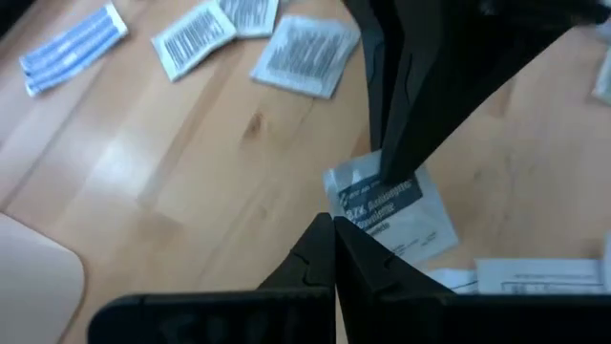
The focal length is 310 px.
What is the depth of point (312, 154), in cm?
16.7
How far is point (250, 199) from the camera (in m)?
0.165
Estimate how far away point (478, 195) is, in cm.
14.2
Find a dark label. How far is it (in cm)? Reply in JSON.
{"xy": [372, 200], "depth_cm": 12.7}
